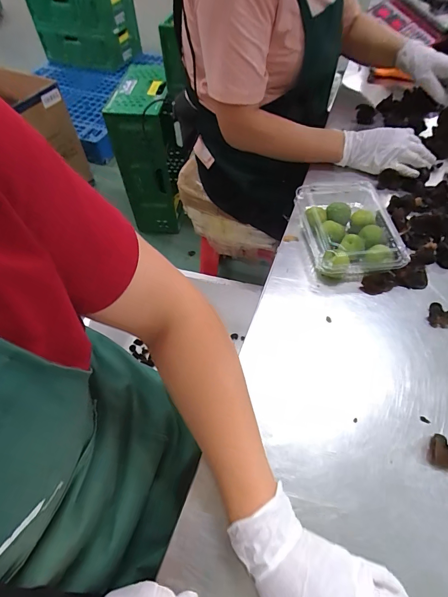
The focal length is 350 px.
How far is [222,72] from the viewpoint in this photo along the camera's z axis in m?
0.621

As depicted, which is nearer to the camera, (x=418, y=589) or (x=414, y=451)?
(x=418, y=589)

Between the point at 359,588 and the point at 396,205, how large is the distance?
51.9cm

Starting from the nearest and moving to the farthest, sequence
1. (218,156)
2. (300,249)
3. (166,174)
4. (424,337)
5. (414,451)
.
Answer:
1. (414,451)
2. (424,337)
3. (300,249)
4. (218,156)
5. (166,174)

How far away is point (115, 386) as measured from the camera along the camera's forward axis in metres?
0.404

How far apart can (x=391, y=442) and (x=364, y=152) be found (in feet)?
1.613

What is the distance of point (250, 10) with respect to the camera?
536mm

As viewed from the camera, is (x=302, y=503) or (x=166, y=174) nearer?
(x=302, y=503)

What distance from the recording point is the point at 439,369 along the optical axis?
43.7 cm

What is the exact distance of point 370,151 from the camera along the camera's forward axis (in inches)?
24.65

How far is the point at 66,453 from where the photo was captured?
26.1 centimetres

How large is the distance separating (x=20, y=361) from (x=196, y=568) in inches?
10.21

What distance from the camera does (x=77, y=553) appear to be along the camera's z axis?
320 millimetres

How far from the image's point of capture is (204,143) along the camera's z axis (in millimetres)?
853

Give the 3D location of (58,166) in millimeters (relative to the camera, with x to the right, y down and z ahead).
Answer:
(-105, -84, 220)

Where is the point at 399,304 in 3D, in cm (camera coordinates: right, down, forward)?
(24.6, 0.8, 48.7)

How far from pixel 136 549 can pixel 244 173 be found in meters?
0.748

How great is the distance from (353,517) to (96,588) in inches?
9.94

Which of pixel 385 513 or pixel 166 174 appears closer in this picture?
pixel 385 513

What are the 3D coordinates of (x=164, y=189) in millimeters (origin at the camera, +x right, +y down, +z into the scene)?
(-281, -521, 1648)

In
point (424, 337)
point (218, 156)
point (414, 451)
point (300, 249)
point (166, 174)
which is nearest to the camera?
point (414, 451)

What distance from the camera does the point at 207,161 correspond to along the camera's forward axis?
2.817ft

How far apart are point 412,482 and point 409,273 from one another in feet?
0.894
